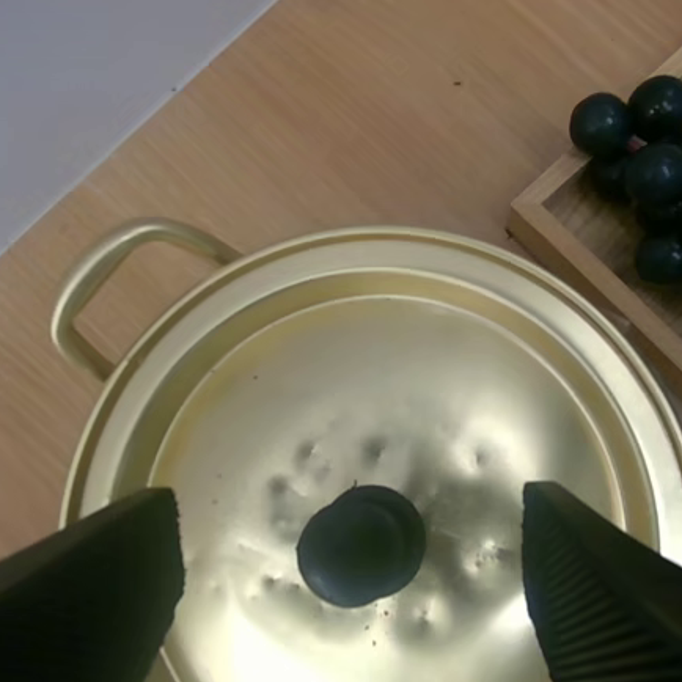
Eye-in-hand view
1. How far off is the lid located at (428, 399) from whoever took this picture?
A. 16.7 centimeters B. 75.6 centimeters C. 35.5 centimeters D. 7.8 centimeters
A.
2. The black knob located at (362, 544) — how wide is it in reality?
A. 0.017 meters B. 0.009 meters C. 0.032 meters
C.
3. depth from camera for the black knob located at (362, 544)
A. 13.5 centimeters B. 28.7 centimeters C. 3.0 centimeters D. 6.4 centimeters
A.
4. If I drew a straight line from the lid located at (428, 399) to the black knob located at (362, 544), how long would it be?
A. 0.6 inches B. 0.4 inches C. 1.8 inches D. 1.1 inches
C.
